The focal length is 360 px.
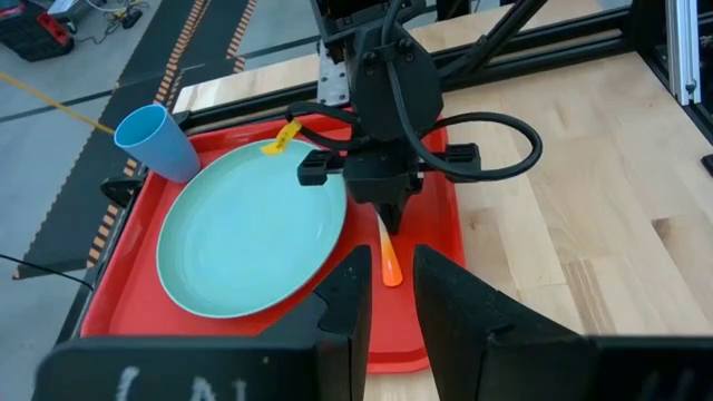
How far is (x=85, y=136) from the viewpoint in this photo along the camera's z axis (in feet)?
7.793

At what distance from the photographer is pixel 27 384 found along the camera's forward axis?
4.773 feet

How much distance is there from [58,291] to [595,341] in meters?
2.242

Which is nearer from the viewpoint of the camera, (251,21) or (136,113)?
(136,113)

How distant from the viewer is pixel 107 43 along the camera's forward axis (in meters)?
3.145

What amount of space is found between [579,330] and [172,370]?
365 mm

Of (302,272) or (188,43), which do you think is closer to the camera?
(302,272)

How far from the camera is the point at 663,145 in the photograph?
15.45 inches

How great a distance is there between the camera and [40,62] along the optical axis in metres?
3.295

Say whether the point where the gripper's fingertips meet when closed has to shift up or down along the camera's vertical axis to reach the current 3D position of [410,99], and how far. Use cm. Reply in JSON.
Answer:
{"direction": "up", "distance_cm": 8.9}

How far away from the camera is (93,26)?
3.470 m

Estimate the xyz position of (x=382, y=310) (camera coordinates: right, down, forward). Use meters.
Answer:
(0.024, 0.109, 0.370)

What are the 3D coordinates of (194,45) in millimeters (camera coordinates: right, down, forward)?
(-1249, -1202, 2709)

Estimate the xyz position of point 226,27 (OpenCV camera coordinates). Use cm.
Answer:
(-101.8, -135.5, 274.7)

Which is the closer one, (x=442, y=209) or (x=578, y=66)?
(x=442, y=209)

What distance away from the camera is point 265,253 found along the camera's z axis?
1.428 ft

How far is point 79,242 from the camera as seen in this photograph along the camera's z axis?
5.949 ft

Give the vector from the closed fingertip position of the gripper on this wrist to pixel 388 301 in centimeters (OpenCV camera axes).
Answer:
(2.0, 8.2, 26.4)

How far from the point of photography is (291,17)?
102.44 inches

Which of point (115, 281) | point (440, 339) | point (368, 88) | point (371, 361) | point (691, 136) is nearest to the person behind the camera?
point (440, 339)

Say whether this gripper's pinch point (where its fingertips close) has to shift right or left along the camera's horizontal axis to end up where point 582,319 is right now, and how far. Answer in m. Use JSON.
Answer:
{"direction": "right", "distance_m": 0.189}

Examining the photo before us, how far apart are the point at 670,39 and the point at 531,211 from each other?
0.876 ft

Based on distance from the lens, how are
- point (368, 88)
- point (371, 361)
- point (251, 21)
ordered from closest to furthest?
1. point (368, 88)
2. point (371, 361)
3. point (251, 21)

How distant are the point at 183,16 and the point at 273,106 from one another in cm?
318.2

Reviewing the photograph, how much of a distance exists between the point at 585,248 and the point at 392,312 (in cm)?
20.1

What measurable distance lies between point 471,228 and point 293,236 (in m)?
0.208

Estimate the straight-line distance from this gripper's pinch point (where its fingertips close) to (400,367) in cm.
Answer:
24.8
